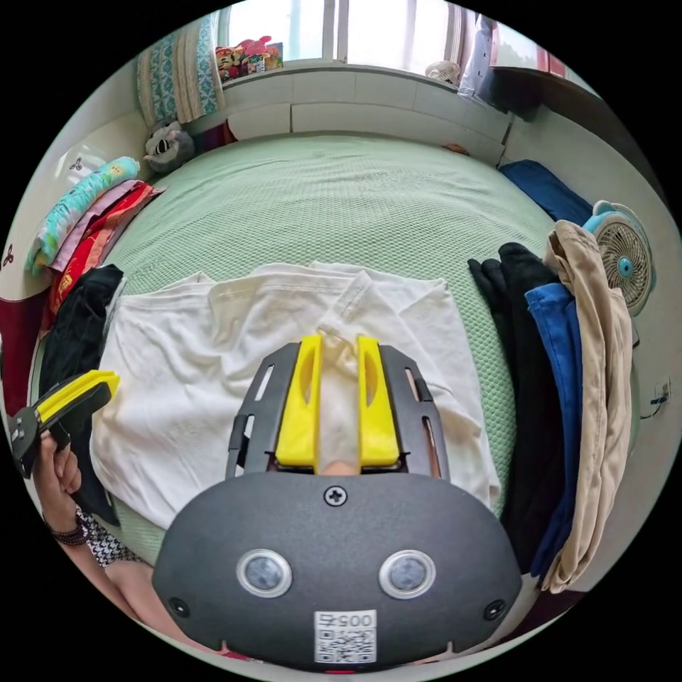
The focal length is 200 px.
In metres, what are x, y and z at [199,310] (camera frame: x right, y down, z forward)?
(-0.184, -0.047, 0.214)

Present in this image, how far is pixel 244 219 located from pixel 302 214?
0.117 meters

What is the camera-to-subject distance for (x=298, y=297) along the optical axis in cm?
21.3

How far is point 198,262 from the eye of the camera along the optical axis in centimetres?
25.8

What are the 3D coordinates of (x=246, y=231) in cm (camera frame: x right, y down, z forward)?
(-16.8, -19.9, 28.7)

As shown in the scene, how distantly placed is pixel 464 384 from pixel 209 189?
2.558ft

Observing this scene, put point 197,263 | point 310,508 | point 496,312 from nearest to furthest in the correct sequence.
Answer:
point 310,508
point 496,312
point 197,263

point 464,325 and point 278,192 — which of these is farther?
point 278,192

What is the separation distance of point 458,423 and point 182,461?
29.4 cm

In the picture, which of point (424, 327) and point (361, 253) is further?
point (361, 253)

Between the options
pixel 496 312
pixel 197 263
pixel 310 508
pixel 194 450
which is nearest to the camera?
pixel 310 508

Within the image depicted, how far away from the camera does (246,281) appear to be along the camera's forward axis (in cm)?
20.3

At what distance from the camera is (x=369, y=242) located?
274 millimetres

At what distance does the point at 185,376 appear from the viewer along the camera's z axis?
0.187m

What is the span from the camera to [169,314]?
0.213 m

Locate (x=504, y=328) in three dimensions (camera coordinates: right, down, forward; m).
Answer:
(0.202, -0.023, 0.200)

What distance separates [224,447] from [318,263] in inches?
9.70

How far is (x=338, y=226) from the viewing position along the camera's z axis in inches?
11.40

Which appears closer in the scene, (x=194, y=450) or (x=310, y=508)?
(x=310, y=508)

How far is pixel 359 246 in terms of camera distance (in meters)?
0.271

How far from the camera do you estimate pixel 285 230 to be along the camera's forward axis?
0.935 feet

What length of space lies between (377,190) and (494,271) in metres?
0.319

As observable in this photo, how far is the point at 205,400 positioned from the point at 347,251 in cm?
26.1
